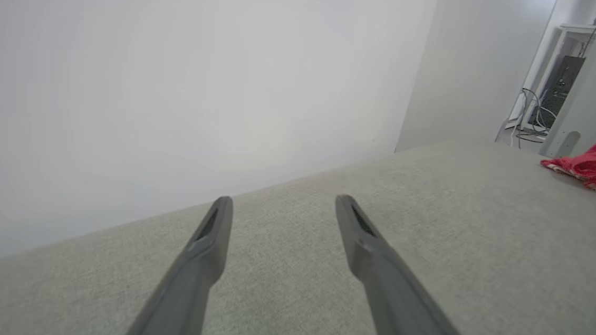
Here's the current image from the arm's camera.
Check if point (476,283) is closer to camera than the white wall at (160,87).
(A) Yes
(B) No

(A) Yes

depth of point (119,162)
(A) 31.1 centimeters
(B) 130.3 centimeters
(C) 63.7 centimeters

(A) 31.1 centimeters

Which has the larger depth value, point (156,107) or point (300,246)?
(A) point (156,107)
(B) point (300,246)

(A) point (156,107)

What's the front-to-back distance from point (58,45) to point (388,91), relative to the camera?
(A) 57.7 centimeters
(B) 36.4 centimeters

(B) 36.4 centimeters

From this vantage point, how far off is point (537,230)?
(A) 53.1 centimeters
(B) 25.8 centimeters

(B) 25.8 centimeters

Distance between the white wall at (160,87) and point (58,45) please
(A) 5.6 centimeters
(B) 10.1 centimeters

(B) 10.1 centimeters

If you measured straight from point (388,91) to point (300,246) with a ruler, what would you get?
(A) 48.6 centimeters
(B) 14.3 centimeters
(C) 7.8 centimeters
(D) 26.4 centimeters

(A) 48.6 centimeters

